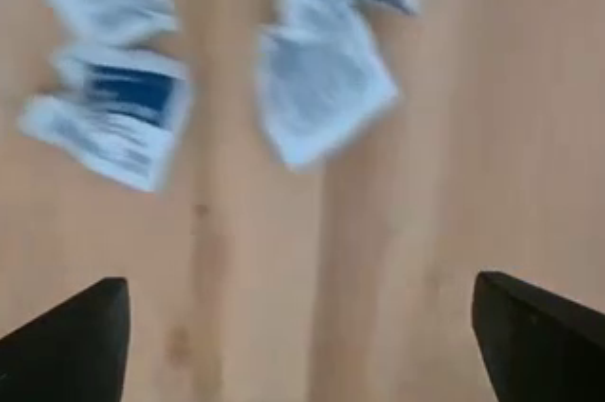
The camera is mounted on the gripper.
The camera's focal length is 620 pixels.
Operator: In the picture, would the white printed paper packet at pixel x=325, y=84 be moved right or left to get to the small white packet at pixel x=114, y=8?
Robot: left
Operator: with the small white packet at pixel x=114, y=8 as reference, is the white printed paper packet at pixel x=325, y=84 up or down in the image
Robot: down
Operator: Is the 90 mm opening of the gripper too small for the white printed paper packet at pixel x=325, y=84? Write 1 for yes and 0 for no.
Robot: 0
